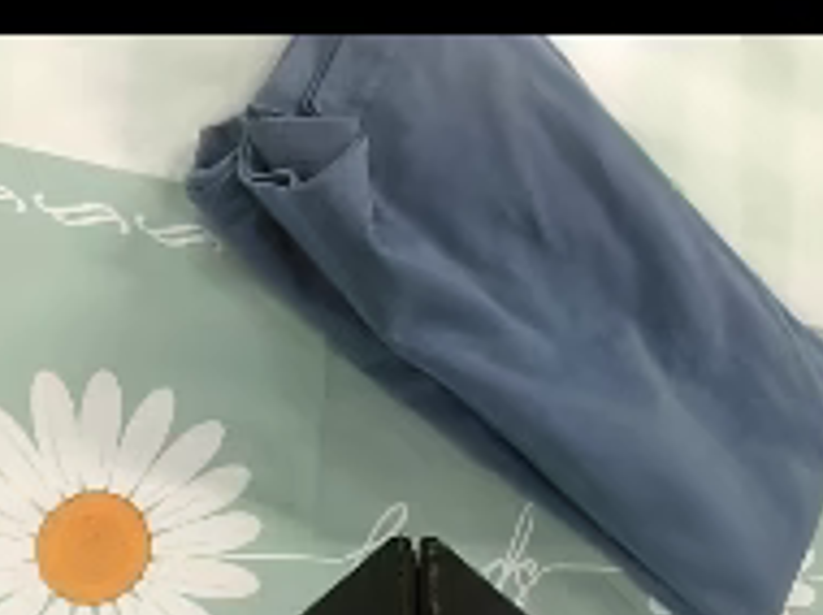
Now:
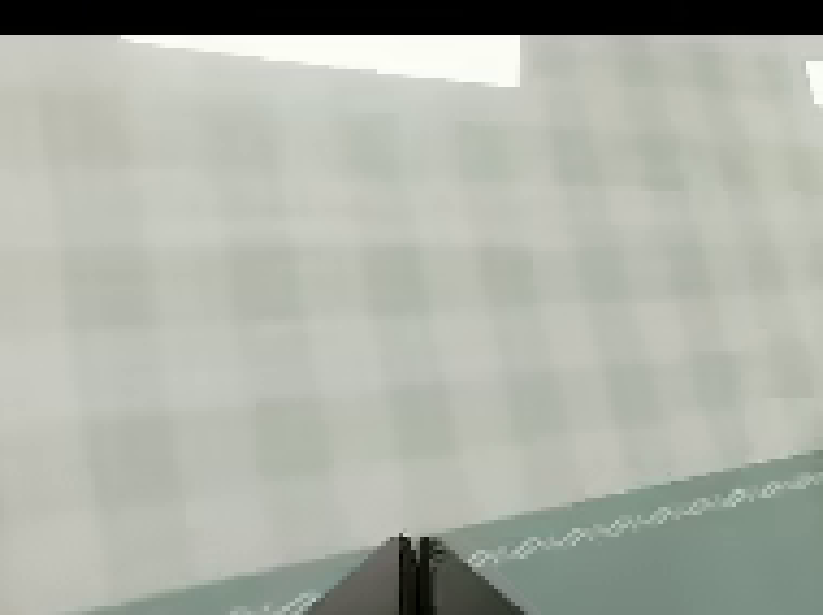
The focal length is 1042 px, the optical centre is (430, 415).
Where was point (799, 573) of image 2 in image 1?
out of view
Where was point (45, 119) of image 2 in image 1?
out of view
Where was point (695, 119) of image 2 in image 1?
out of view
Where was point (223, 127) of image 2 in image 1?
out of view
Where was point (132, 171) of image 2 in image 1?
out of view
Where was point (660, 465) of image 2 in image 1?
out of view
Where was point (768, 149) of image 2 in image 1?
out of view
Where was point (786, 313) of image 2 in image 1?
out of view
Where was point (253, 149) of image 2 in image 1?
out of view
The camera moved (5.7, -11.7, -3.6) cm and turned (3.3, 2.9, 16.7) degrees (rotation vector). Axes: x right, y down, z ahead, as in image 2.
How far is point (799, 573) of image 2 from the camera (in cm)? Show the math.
Match in image 1: out of view, so can't triangulate
Estimated depth ≈ 68.0 cm
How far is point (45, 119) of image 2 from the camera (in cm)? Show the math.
Match in image 1: out of view, so can't triangulate
Estimated depth ≈ 48.7 cm
